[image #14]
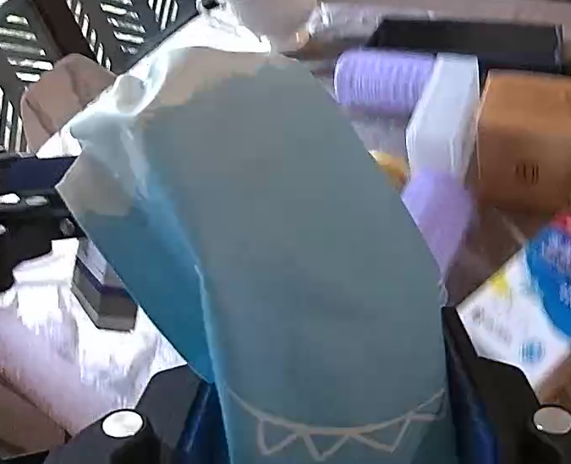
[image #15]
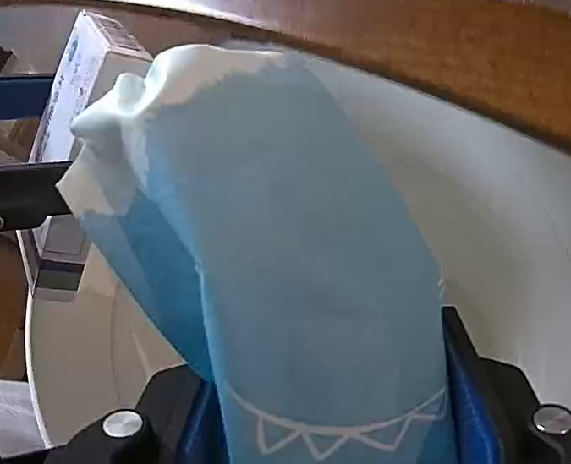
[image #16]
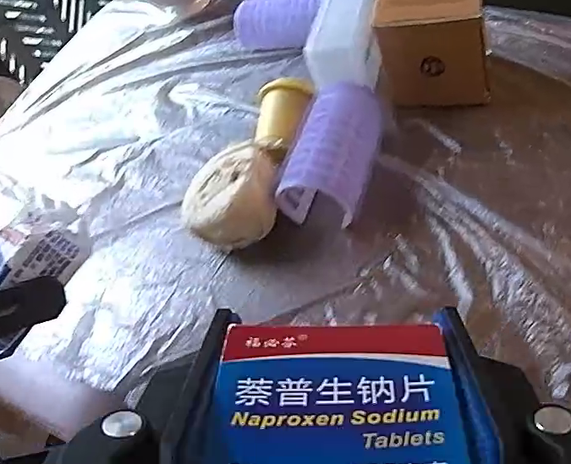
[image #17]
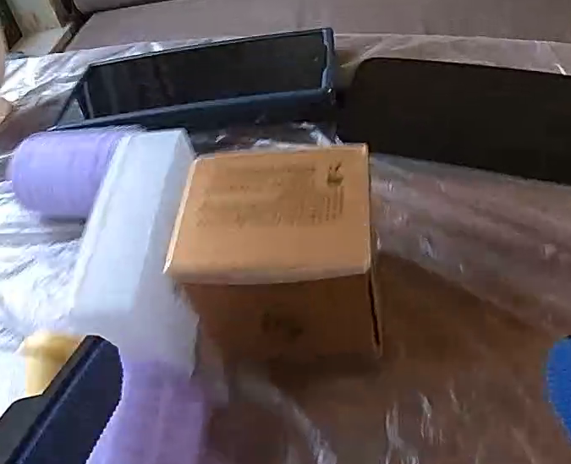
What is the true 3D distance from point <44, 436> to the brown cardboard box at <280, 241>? About 0.081 meters
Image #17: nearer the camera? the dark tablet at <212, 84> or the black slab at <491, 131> The black slab
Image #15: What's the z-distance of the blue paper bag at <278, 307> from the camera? About 0.087 meters
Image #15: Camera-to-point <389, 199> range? About 0.096 meters
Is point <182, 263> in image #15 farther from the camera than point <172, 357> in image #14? No
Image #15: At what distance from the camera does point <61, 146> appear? About 0.162 meters
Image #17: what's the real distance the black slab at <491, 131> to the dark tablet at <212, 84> About 0.141 meters
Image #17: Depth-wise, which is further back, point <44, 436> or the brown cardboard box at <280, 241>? The brown cardboard box at <280, 241>
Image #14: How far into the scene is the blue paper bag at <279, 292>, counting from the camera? About 0.086 meters
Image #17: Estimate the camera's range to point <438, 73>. About 0.244 meters
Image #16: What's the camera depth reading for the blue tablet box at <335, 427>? About 0.087 meters
